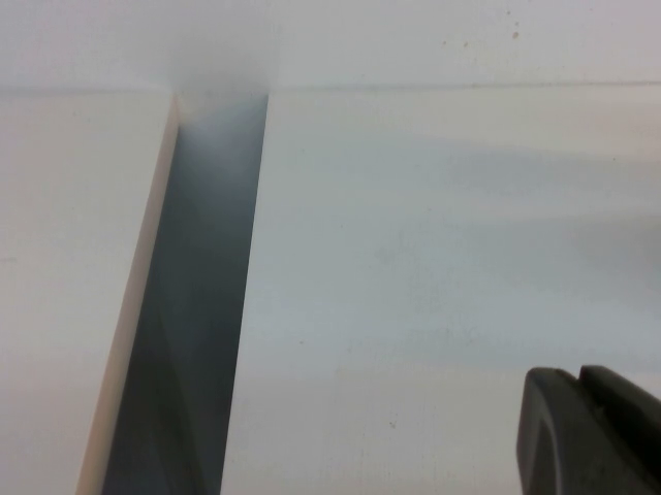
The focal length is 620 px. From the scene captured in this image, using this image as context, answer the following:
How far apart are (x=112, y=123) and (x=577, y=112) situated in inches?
15.99

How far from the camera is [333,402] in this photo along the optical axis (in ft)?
1.009

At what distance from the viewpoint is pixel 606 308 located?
0.358m

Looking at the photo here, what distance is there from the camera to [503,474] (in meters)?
0.277

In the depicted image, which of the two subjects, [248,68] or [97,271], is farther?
[248,68]

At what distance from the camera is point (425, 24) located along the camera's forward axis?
0.555 meters

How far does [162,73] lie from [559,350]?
42.8 centimetres

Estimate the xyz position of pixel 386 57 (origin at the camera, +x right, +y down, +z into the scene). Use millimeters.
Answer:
(55, -183, 573)

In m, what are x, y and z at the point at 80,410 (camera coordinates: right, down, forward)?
(-0.120, 0.076, 0.307)

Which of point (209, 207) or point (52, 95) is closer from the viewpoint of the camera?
point (52, 95)

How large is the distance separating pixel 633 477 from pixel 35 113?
58.4cm

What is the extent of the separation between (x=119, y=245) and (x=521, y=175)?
0.962 ft

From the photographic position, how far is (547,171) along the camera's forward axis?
47.6cm

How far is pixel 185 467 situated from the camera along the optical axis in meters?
0.865

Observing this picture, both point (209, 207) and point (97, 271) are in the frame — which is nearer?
point (97, 271)

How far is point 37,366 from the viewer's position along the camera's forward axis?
1.080ft

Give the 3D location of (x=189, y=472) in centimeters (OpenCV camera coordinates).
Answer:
(-19.1, 30.3, 87.5)

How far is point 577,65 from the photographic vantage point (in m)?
0.587

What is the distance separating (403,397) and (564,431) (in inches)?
9.02

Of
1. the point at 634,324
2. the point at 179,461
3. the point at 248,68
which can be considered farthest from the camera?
the point at 179,461

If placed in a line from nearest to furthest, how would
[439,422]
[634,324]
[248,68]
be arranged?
1. [439,422]
2. [634,324]
3. [248,68]

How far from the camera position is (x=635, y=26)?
564 millimetres

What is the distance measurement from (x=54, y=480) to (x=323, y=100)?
1.311 ft
